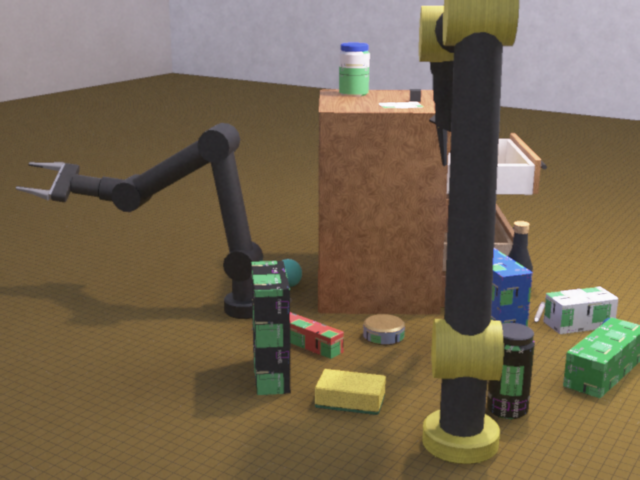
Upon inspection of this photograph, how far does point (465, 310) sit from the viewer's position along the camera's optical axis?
4.326 feet

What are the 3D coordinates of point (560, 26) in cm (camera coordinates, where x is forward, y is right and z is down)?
(416.7, 115.7, -102.7)

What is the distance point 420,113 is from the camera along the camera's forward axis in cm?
177.4

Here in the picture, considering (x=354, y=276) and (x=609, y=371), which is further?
(x=354, y=276)

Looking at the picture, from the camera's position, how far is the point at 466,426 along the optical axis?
136.6cm

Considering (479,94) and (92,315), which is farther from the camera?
(92,315)

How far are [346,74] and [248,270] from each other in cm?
49.4

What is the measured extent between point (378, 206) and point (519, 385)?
53.4 cm

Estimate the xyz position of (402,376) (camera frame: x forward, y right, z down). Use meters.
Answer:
(1.639, 0.156, 0.258)

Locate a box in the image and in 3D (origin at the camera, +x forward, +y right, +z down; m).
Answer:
[579, 309], at (1.815, 0.543, 0.146)

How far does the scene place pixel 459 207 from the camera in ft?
4.28

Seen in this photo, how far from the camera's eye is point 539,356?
1722 mm

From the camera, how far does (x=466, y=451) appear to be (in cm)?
135.0

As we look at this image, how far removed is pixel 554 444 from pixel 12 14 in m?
3.92

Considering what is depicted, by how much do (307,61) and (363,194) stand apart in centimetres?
329.5

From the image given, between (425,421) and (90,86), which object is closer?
(425,421)

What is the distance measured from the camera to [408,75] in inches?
183.76

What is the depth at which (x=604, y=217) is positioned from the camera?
261.1cm
